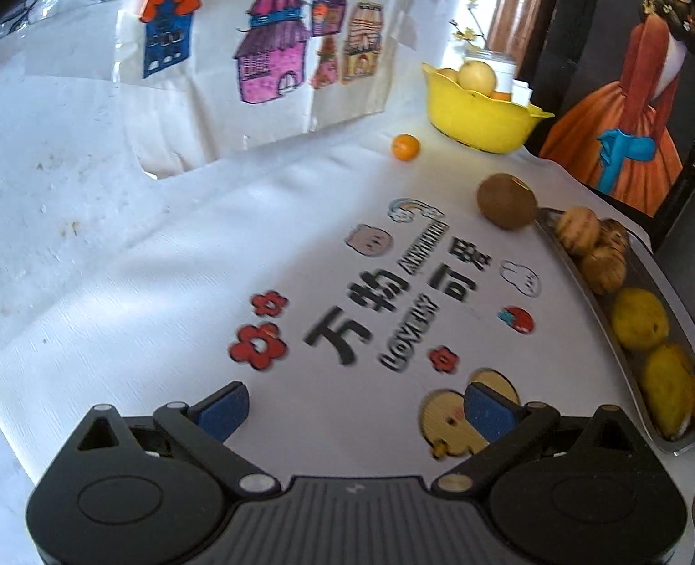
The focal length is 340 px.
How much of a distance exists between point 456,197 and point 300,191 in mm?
163

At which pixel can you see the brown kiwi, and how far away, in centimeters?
(505, 200), 28.9 centimeters

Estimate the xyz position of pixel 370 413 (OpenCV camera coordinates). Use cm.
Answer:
(1.1, 6.4, 15.9)

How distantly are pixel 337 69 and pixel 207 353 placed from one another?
0.981 ft

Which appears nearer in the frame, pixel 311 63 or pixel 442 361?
pixel 442 361

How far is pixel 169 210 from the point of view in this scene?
0.233 m

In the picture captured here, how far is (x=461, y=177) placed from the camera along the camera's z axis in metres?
0.381

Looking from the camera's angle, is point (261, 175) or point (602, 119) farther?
point (602, 119)

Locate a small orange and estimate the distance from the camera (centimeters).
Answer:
(405, 147), 36.7 centimeters

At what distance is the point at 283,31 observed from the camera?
21.9 cm

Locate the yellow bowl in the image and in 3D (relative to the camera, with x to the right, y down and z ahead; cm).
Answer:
[478, 120], at (18.2, -23.1, 41.1)

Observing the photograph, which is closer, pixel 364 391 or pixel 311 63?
pixel 364 391

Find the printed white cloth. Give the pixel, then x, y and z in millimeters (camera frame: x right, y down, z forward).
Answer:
(170, 284), at (-112, 0, 194)

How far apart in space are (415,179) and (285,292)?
218mm

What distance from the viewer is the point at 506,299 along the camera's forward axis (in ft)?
0.776

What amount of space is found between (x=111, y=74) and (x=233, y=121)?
0.110 meters

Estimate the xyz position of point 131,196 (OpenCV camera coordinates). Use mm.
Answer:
(-152, -62, 197)

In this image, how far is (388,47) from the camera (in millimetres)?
355

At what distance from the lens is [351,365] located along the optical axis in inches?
6.98

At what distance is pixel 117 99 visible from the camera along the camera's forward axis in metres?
0.149

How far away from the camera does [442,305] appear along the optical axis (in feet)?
0.723

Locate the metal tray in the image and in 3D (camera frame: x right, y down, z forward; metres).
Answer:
(631,361), at (0.238, 0.062, 0.203)
